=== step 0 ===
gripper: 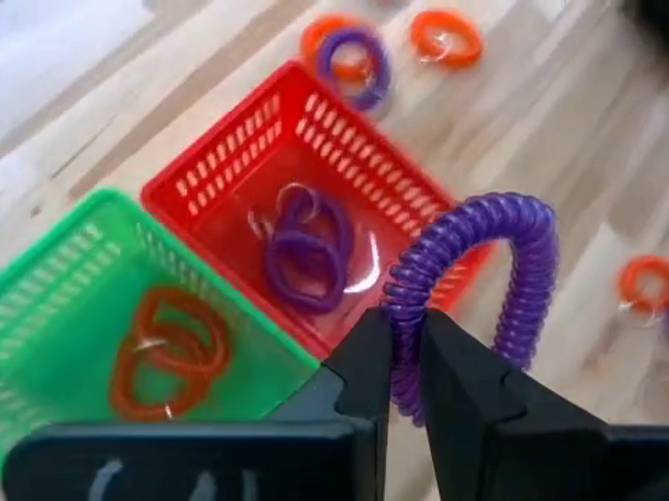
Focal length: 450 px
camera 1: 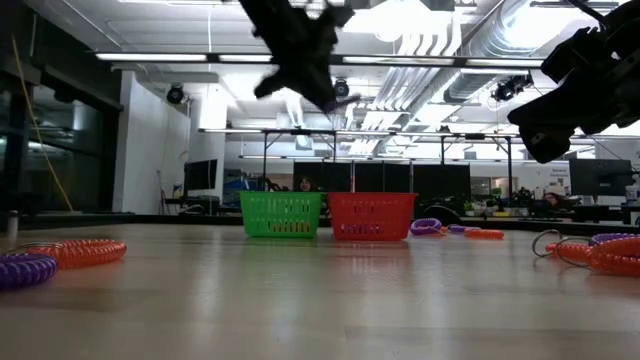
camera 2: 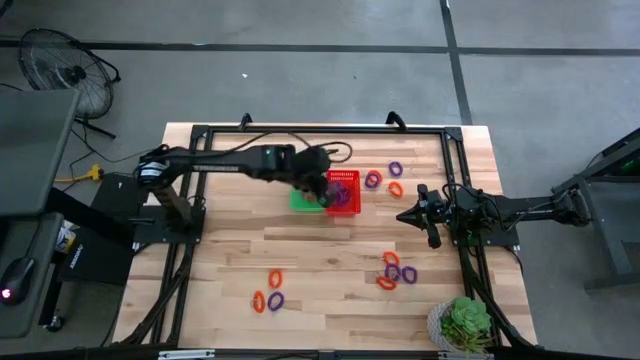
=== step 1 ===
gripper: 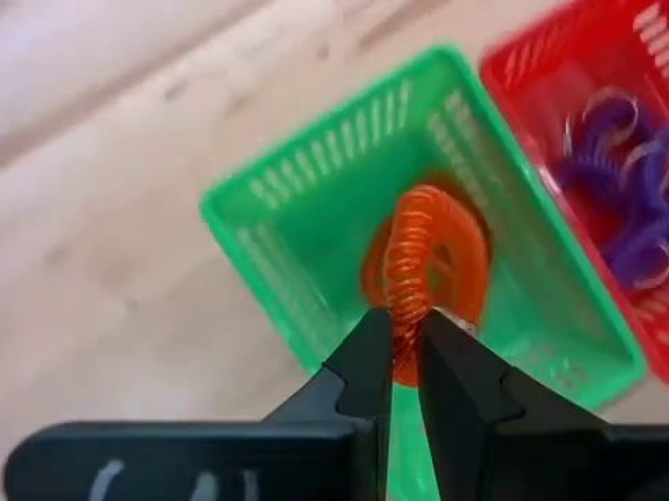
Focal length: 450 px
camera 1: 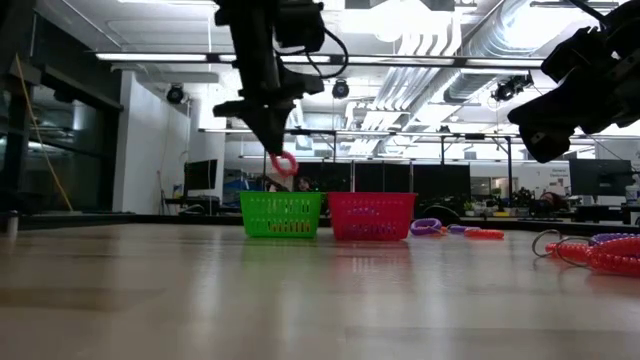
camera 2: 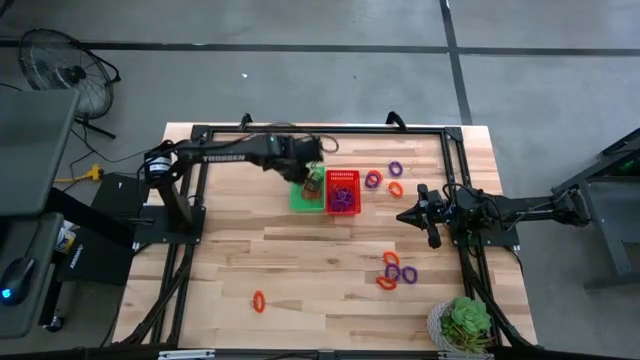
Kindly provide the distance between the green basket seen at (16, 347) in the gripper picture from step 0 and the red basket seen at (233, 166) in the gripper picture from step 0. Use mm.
138 millimetres.
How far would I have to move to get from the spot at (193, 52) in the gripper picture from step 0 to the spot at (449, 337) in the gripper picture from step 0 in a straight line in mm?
273 millimetres.
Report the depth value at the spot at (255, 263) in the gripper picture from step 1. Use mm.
166 millimetres.
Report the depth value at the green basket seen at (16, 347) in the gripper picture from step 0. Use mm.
224 millimetres.
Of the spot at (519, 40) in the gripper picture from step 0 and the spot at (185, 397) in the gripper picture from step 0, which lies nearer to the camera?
The spot at (185, 397) in the gripper picture from step 0.
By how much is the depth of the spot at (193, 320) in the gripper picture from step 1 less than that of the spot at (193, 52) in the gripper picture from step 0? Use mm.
70 millimetres.
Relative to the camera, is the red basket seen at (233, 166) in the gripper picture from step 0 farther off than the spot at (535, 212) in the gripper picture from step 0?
Yes.
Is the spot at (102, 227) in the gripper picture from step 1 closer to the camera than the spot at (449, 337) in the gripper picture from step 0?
No.
